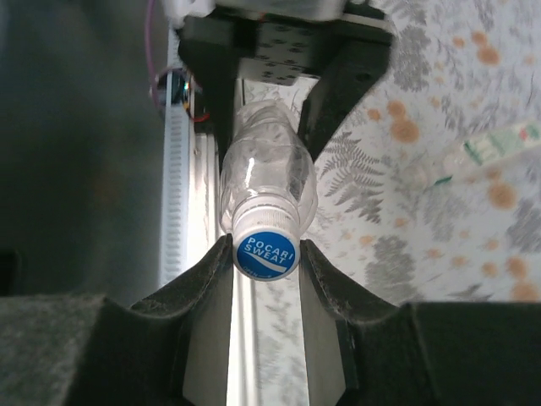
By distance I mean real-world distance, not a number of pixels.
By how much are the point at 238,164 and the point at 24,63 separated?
0.646 metres

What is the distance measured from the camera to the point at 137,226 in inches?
19.50

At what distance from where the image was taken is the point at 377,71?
14.9cm

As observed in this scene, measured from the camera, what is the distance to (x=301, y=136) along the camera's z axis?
0.226 metres

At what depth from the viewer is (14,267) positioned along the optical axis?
0.470 meters

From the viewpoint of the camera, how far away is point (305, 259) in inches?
4.69

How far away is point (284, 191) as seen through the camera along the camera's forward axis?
0.516 ft

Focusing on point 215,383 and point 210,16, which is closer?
point 215,383

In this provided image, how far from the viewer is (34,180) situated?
0.522 metres

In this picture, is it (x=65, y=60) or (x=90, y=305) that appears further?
(x=65, y=60)

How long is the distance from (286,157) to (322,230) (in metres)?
0.328

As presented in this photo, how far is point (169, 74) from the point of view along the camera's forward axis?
580 mm

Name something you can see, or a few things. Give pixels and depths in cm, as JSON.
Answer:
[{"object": "blue-topped cap", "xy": [266, 255], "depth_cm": 13.9}]

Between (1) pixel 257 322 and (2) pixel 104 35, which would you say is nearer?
(1) pixel 257 322

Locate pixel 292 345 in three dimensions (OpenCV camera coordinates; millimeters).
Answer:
(26, 191, 439)

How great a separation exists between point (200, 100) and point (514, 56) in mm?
550

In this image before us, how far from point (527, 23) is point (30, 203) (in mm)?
901

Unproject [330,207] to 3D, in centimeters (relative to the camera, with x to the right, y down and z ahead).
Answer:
(8.8, 0.9, 49.8)
